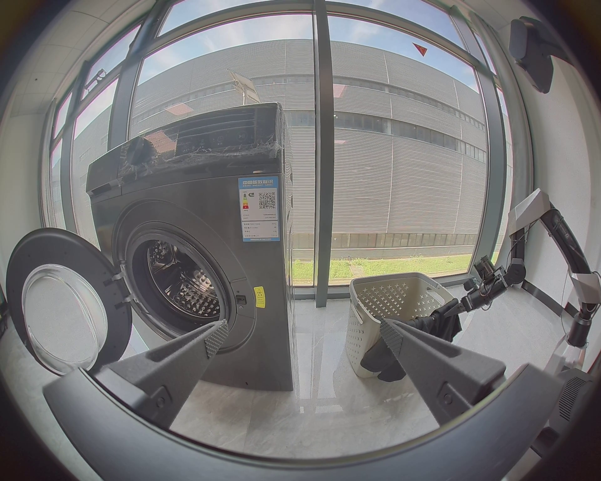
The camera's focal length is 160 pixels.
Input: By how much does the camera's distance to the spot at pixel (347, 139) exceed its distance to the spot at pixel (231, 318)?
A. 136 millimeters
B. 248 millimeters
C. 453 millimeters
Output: C.
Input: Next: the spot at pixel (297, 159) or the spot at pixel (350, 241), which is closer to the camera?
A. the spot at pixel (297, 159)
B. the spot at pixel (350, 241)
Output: A.
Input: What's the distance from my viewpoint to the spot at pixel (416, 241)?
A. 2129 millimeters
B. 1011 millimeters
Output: B.
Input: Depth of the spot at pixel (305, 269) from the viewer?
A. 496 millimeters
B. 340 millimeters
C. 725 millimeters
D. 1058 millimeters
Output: D.
